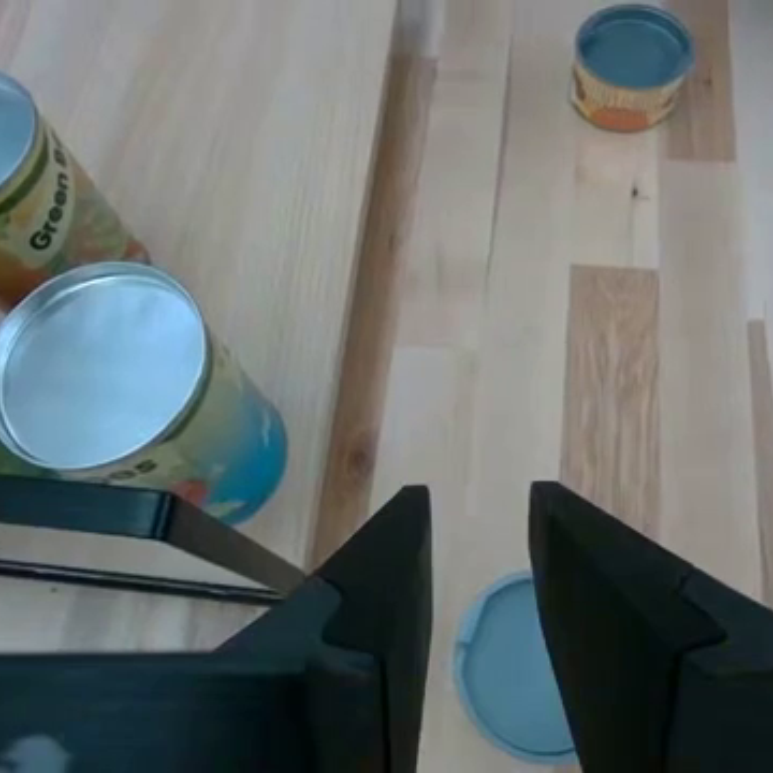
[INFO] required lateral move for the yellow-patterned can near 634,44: Right.
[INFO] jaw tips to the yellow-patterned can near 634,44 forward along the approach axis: 34.2 cm.
